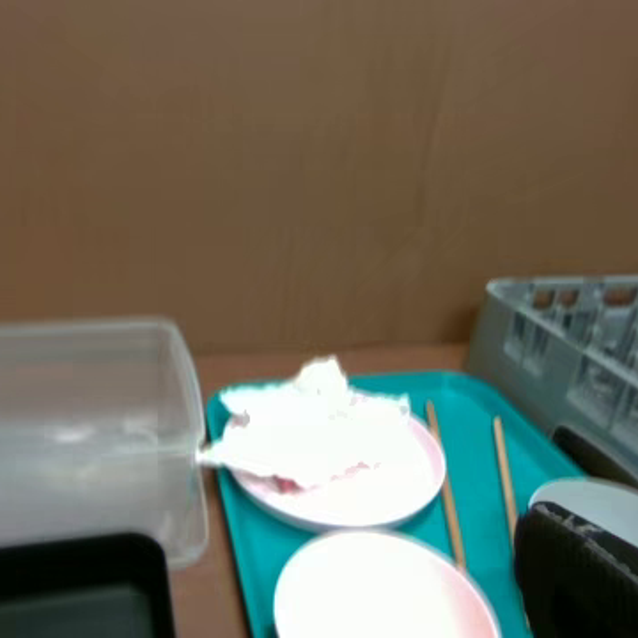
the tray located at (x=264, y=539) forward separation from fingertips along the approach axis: 23.7 centimetres
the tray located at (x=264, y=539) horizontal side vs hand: right
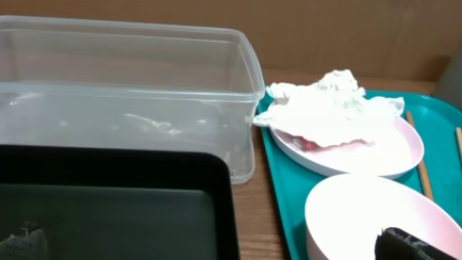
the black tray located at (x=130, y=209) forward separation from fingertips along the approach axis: 17.8 centimetres
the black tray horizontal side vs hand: left
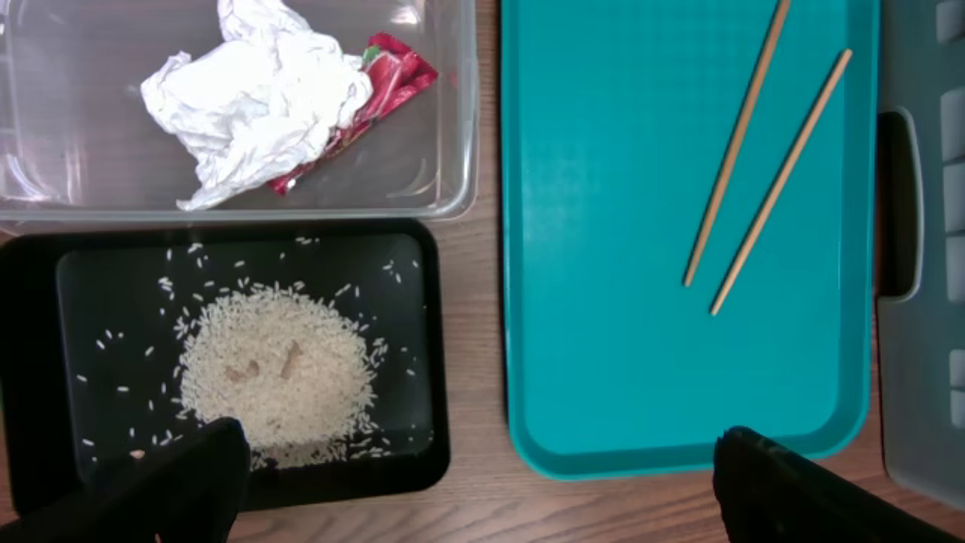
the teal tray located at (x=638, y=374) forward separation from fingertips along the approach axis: 24.3 centimetres
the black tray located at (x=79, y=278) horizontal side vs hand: left
